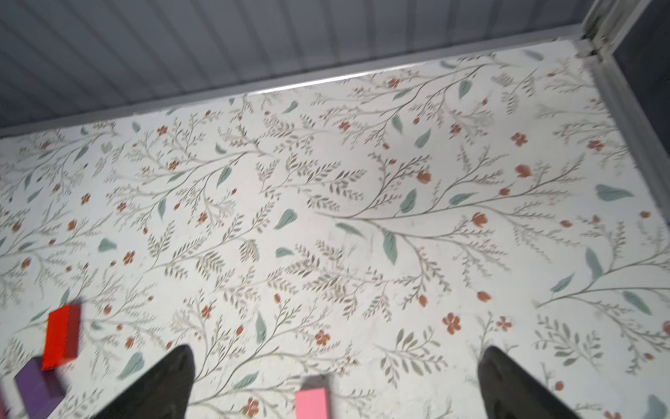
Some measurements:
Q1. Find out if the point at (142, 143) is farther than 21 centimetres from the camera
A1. Yes.

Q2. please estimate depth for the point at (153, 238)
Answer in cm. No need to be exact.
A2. 39

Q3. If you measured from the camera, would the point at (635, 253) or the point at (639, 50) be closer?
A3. point at (635, 253)

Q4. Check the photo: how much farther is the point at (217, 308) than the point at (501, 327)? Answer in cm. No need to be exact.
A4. 6

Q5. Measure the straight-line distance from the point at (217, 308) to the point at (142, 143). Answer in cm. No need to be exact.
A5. 29

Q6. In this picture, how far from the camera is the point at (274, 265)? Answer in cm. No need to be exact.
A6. 34

